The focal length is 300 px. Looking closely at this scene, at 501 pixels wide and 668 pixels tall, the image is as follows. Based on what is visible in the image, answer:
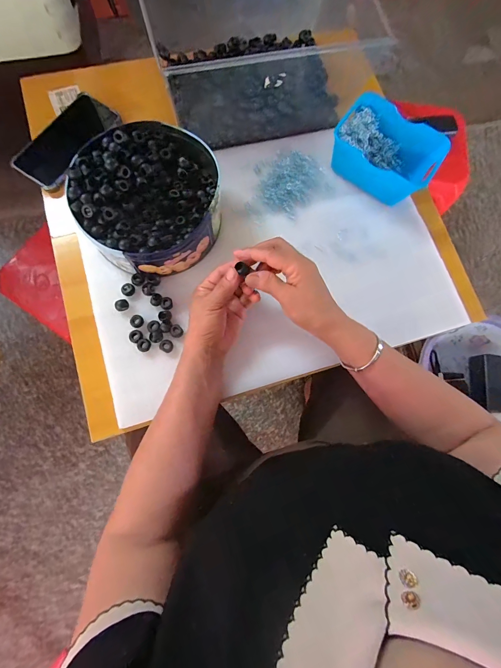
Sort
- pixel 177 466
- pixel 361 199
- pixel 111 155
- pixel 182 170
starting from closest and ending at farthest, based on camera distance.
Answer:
pixel 177 466 < pixel 111 155 < pixel 182 170 < pixel 361 199

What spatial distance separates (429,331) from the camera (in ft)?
1.47

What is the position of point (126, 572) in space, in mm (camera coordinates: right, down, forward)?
(-105, 202, 260)

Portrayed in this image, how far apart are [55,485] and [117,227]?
79.2cm

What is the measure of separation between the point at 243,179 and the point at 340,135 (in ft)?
0.50

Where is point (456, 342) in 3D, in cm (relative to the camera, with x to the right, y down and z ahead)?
(50.7, 2.0, 75.4)

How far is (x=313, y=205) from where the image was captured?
0.47 metres

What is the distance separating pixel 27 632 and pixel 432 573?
3.491ft

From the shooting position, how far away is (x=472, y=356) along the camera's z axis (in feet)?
2.47

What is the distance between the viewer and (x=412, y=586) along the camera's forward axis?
0.576 ft

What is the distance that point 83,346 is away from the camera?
0.41 metres

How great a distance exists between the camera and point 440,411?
343mm

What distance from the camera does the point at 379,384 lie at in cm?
35.8

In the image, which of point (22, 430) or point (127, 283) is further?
point (22, 430)

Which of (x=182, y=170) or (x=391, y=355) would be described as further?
(x=182, y=170)

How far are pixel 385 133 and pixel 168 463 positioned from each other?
55.4cm

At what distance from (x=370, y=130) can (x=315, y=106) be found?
0.360 feet

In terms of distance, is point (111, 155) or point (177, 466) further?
point (111, 155)

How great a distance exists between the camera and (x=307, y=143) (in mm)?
496

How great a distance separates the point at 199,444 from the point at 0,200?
1.09 m

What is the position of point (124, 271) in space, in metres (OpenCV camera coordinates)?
(-0.179, -0.089, 0.428)

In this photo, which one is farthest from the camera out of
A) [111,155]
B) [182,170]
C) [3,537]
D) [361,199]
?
[3,537]

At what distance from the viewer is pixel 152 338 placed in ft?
1.34
